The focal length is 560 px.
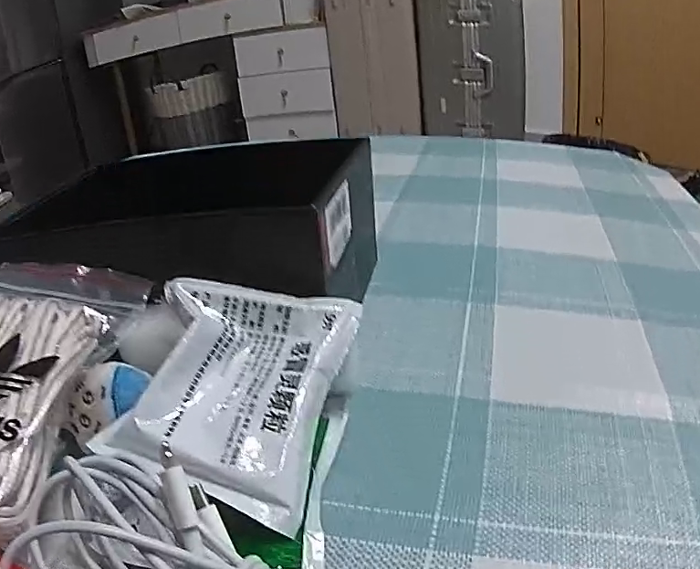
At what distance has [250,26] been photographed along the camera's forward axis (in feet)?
6.123

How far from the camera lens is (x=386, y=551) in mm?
149

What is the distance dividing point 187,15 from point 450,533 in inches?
84.17

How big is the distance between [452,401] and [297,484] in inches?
3.17

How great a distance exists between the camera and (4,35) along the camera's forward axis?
6.560 feet

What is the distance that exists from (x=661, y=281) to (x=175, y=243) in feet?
0.857

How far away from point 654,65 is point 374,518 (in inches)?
96.49

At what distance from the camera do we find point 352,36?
181.5cm

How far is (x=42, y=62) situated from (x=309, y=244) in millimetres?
2457

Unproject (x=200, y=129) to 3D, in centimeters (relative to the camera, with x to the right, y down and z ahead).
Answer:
(-56.5, -62.9, 209.3)

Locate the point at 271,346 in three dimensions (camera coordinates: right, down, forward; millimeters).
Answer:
(-26, 20, 184)

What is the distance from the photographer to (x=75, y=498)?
141mm

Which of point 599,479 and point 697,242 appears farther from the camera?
point 697,242

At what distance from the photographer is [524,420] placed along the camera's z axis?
19.7 centimetres

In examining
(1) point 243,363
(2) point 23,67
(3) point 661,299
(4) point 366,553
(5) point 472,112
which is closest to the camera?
(4) point 366,553

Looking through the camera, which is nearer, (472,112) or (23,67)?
(472,112)

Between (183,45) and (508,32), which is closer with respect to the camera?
(508,32)

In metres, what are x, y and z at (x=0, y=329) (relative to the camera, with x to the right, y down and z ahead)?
(-0.131, 0.010, 0.183)

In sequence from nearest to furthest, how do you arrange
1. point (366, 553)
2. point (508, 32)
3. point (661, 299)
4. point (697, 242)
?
point (366, 553) → point (661, 299) → point (697, 242) → point (508, 32)

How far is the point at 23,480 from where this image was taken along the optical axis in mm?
142

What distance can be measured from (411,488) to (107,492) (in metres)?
0.095

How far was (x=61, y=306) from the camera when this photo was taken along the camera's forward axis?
0.195 m

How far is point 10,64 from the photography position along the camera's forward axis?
2.072 metres
